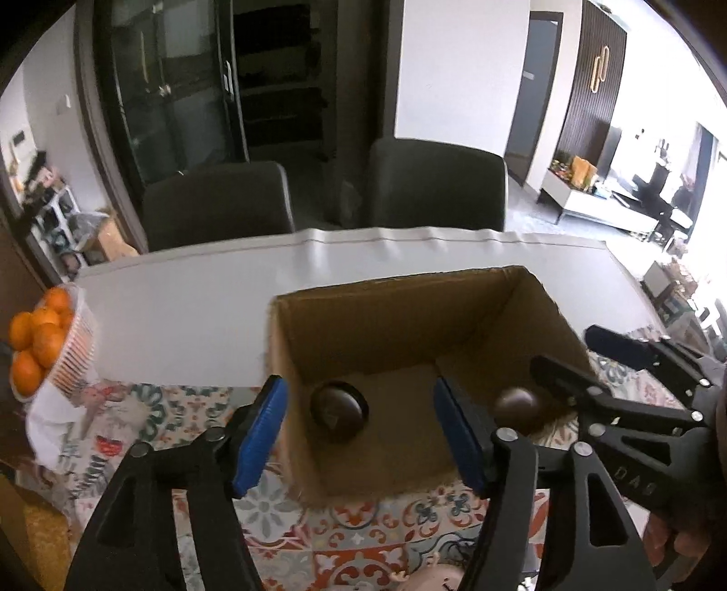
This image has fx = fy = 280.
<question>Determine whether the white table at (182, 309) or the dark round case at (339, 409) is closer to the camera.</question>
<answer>dark round case</answer>
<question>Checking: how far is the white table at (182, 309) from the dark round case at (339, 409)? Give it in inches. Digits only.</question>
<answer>12.3</answer>
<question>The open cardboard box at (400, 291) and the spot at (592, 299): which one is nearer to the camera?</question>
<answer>open cardboard box at (400, 291)</answer>
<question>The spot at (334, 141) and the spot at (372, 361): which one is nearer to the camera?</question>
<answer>spot at (372, 361)</answer>
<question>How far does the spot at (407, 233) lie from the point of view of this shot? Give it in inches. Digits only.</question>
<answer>20.0</answer>
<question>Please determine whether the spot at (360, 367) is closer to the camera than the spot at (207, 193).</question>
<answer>Yes</answer>
